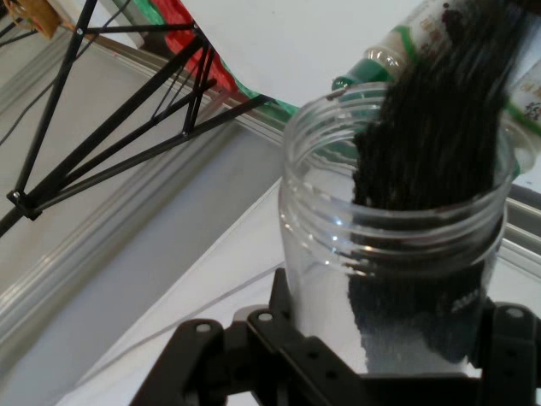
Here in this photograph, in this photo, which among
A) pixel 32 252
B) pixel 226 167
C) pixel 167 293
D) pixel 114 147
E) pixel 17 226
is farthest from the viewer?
pixel 17 226

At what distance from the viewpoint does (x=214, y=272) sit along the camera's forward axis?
92.0 centimetres

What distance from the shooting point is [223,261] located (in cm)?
92.6

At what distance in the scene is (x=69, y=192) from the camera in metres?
0.88

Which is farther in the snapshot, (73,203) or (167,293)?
(73,203)

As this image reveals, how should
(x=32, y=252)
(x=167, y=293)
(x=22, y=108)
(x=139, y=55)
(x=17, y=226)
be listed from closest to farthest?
1. (x=167, y=293)
2. (x=32, y=252)
3. (x=17, y=226)
4. (x=139, y=55)
5. (x=22, y=108)

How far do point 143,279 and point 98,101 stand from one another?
1.05 m

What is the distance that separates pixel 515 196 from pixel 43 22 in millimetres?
1848

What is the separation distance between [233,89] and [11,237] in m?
0.75

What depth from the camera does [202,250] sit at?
3.228 feet

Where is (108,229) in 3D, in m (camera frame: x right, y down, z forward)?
(-0.353, 0.058, 1.130)

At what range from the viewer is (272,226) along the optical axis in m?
0.92

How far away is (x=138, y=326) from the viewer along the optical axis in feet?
3.04

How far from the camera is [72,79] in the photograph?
2176mm

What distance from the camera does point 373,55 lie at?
300 mm

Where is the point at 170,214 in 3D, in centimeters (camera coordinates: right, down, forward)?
(-21.8, 2.4, 112.5)

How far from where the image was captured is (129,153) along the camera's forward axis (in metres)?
1.41

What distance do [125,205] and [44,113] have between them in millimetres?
299

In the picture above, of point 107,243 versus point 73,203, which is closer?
point 107,243

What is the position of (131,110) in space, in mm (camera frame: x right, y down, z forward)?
(-251, -167, 936)

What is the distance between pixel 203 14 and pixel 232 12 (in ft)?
0.35

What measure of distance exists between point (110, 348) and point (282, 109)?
54.7cm
